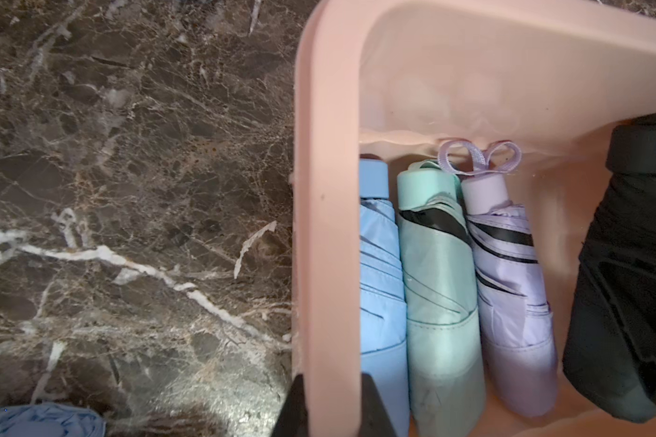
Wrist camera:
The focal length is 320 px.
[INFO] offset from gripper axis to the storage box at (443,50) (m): right by 0.036, up by 0.085
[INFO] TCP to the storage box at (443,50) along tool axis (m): 0.052
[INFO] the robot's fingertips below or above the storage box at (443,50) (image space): below
